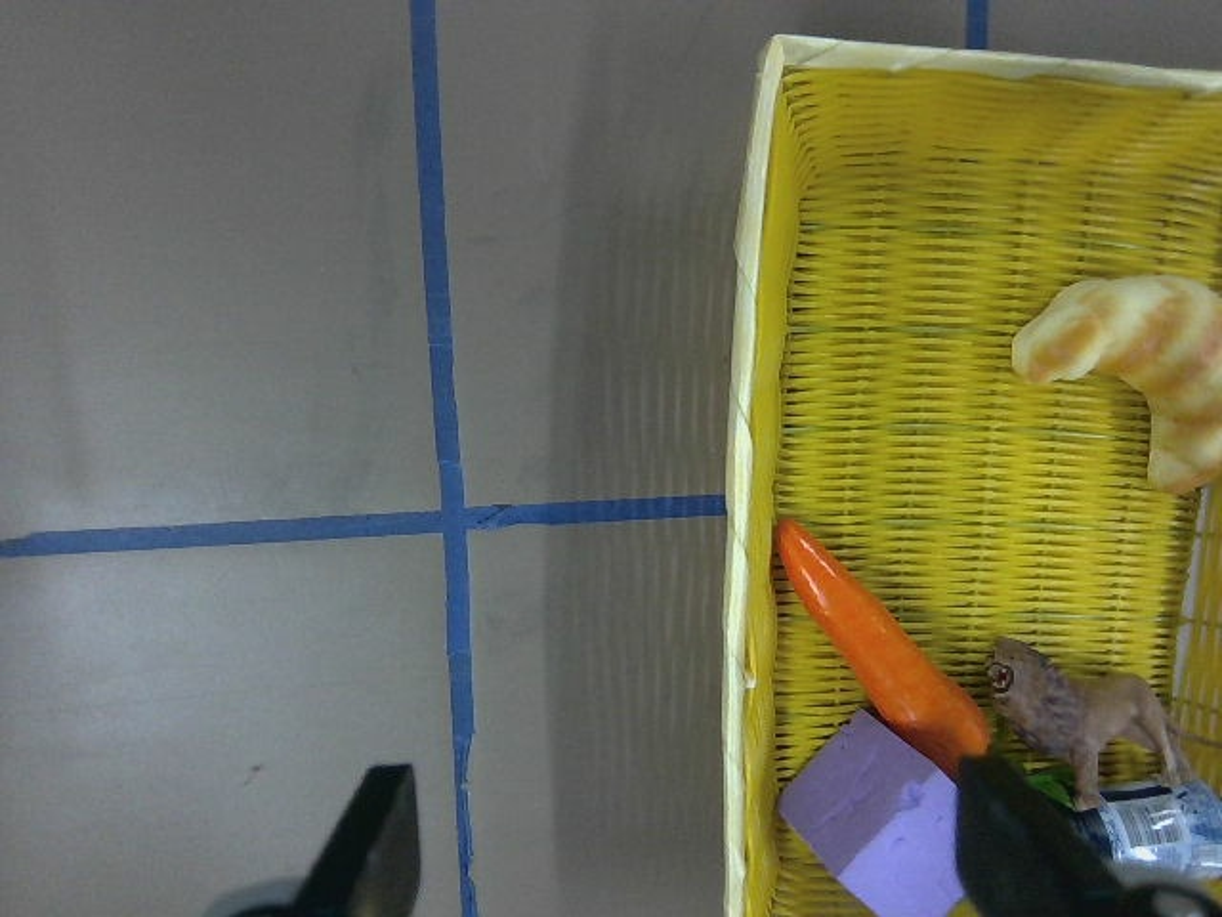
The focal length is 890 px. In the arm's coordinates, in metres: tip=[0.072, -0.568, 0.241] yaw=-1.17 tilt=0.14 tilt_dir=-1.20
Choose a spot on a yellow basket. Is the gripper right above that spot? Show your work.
Yellow basket: at (930, 190)
Going straight down, the gripper lands at: (572, 535)
Offset right in the picture ≈ 0.158 m
Offset up in the picture ≈ 0.148 m
Picture right, in the arm's axes = (cos(yaw), sin(yaw)) = (cos(-1.17), sin(-1.17)) = (0.390, -0.921)
Picture up, in the arm's axes = (-sin(yaw), cos(yaw)) = (0.921, 0.390)
Move = offset right × picture right + offset up × picture up = 0.158 × (0.390, -0.921) + 0.148 × (0.921, 0.390) = (0.198, -0.088) m
Target = tip + move = (0.072, -0.568) + (0.198, -0.088) = (0.270, -0.656) m
Distance to move = √(0.198² + (-0.088)²) = 0.217 m
Lined up (within 0.02 m)? 0.217 ≥ 0.02, so no
